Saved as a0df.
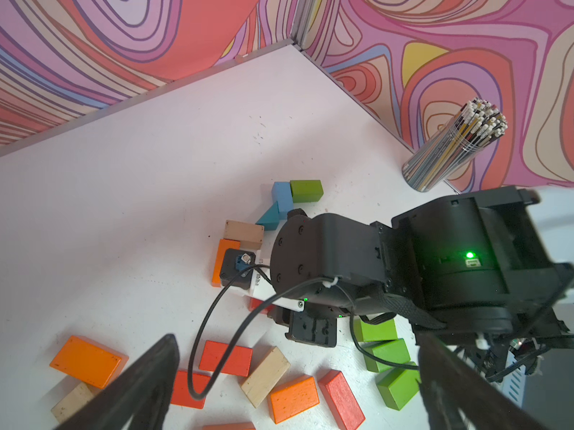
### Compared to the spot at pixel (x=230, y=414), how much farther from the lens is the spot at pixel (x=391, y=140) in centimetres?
30.6

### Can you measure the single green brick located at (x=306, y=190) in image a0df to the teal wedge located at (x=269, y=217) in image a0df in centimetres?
8.8

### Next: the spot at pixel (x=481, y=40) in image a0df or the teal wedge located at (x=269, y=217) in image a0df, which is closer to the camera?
teal wedge located at (x=269, y=217) in image a0df

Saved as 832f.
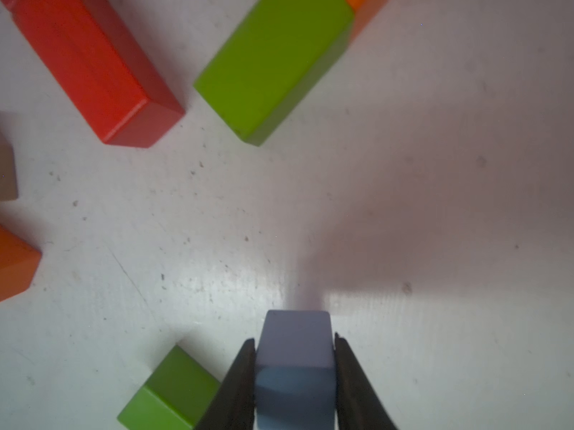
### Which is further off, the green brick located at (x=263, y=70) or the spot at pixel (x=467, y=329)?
spot at pixel (x=467, y=329)

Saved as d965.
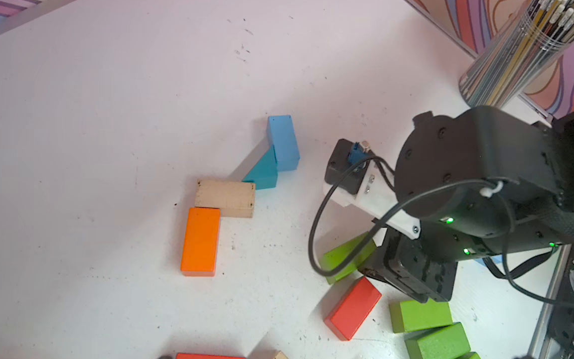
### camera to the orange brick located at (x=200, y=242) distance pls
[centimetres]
34.6

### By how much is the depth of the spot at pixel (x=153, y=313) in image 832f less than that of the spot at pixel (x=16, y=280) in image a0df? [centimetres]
15.0

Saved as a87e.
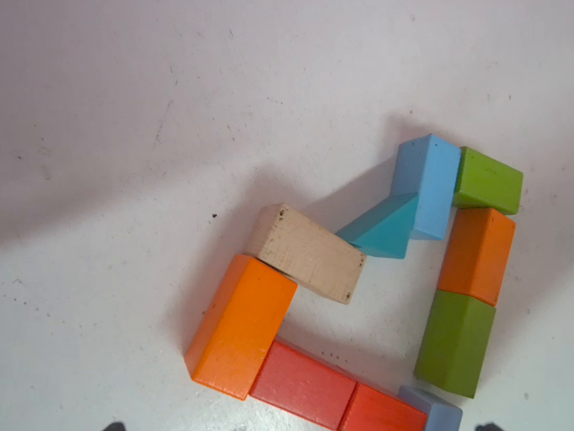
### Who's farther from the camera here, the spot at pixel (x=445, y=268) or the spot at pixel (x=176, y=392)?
spot at pixel (x=445, y=268)

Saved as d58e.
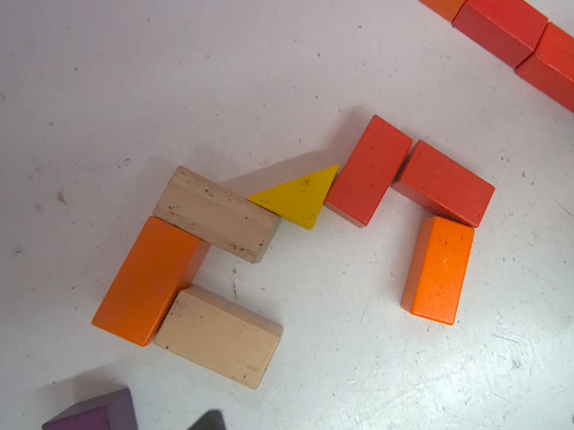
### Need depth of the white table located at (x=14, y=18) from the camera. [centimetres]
28.2

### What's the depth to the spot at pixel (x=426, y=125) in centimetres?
26.2

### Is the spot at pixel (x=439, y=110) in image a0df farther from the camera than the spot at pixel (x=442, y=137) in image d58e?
yes

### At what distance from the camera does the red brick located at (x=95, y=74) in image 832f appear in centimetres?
10.5

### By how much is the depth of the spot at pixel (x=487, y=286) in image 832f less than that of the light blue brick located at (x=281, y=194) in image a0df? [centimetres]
29.0

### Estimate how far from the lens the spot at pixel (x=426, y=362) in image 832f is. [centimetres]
13.9

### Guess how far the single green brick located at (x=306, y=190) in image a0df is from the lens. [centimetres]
43.3

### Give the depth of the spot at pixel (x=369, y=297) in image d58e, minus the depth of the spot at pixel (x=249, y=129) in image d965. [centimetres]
-18.1

